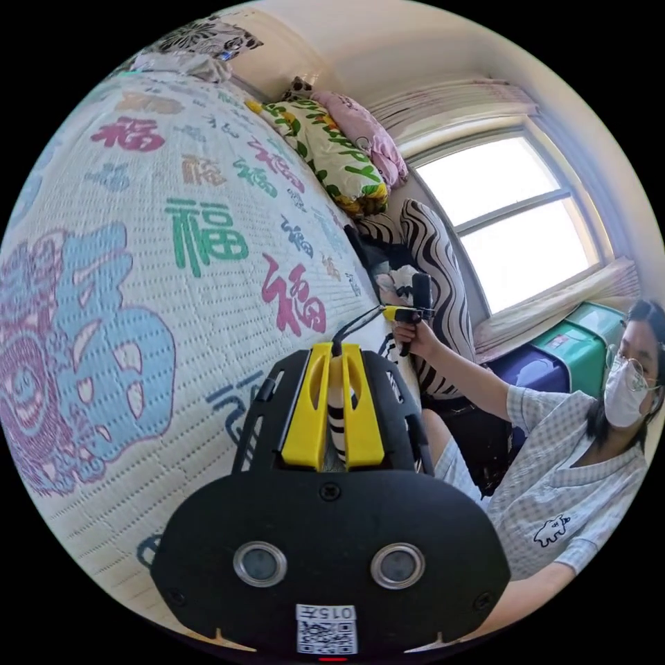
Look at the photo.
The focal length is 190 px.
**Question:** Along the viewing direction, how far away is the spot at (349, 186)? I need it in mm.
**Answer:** ~587 mm

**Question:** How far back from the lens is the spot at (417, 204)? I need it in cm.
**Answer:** ~70.0 cm

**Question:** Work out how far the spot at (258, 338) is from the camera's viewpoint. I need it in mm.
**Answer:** ~150 mm

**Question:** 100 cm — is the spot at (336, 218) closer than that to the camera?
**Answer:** yes

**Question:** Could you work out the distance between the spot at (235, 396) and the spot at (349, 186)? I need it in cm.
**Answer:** ~77.5 cm

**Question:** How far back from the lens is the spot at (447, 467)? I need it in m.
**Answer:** ~0.368 m

